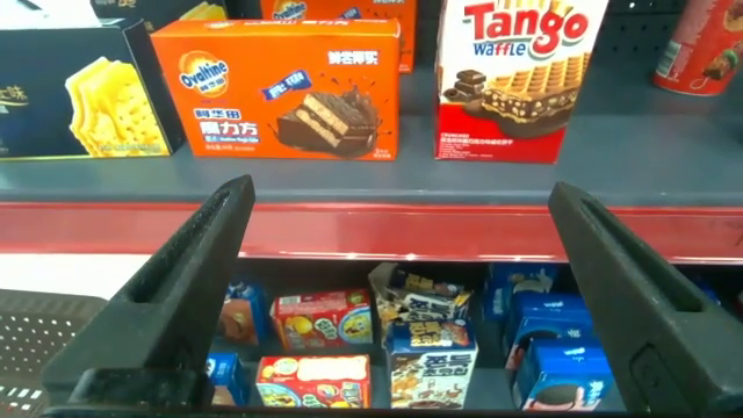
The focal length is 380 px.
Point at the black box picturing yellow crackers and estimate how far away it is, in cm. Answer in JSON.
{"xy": [76, 94], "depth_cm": 30.4}
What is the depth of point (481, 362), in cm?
62.7
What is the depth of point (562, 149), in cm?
32.9
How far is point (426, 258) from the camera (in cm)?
28.2
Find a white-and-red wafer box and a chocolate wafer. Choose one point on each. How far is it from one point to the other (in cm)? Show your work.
White-and-red wafer box: pixel (510, 76), depth ≈ 26.6 cm
Chocolate wafer: pixel (285, 86), depth ≈ 28.1 cm
Difference in the image plane ≈ 16.0 cm
Depth difference = 28.1 - 26.6 = 1.5 cm
Total distance = sqrt(difference in the image plane^2 + depth difference^2) = sqrt(16.0^2 + 1.5^2) = 16.1 cm
